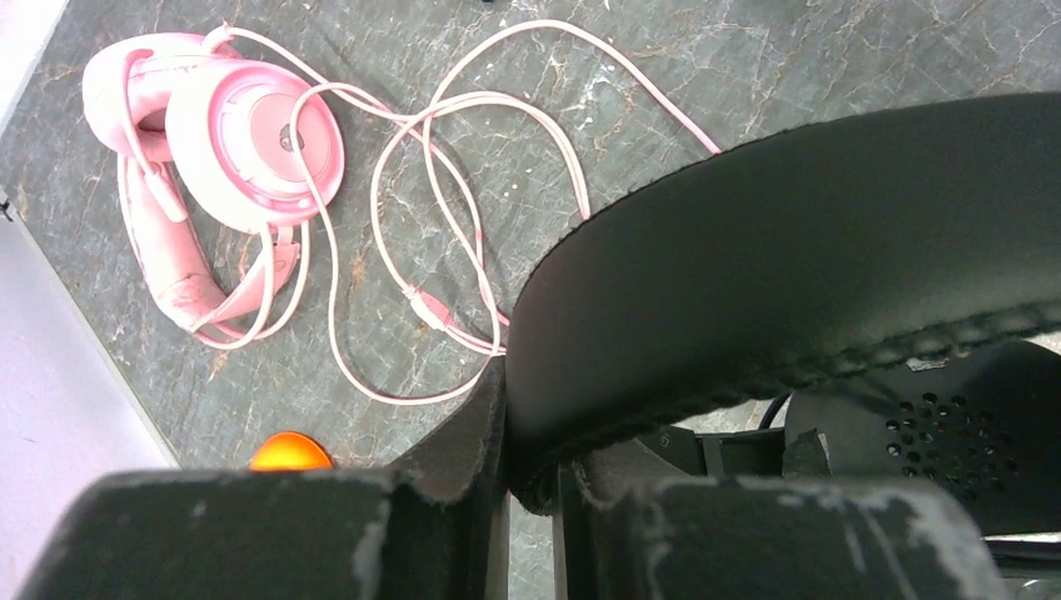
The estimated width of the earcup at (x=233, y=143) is 9.9 cm.
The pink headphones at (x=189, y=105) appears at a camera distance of 29.8 cm.
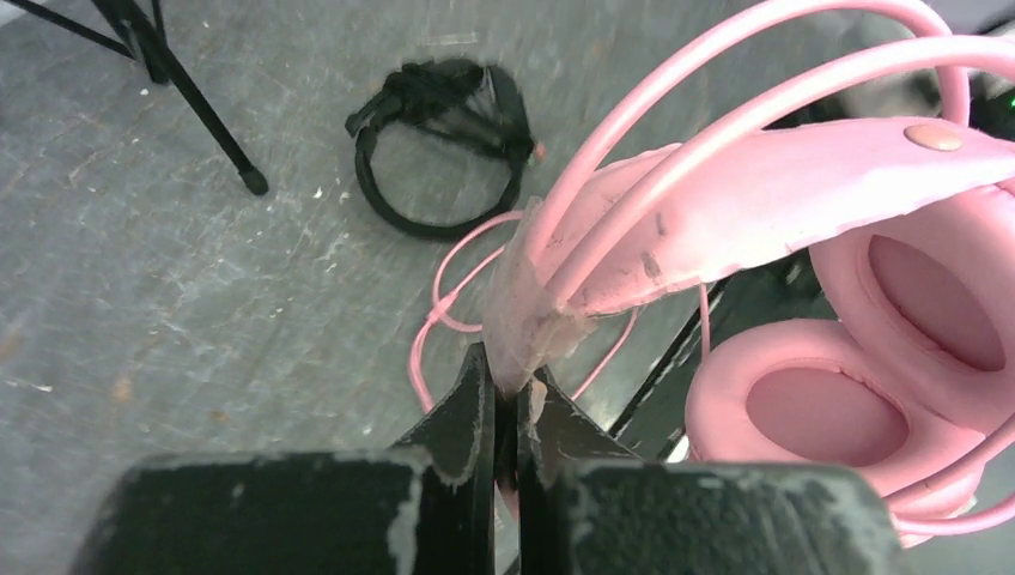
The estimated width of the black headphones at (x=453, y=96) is 16.4 cm.
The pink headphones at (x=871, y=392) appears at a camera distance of 19.7 cm.
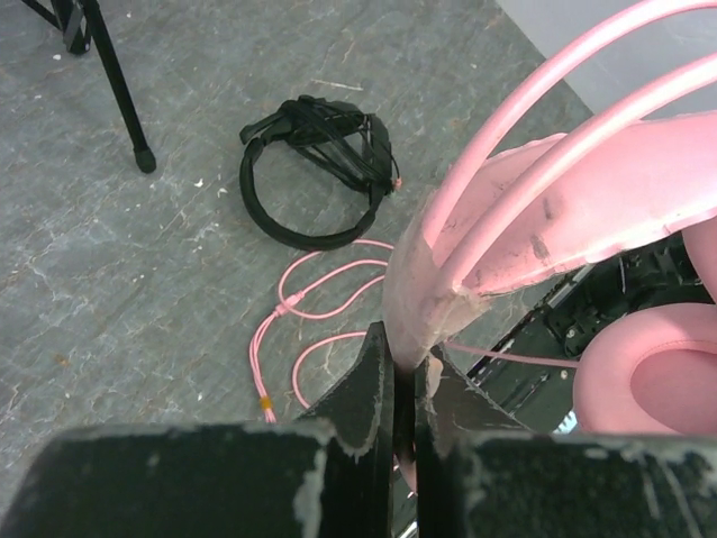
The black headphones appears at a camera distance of 52.3 cm.
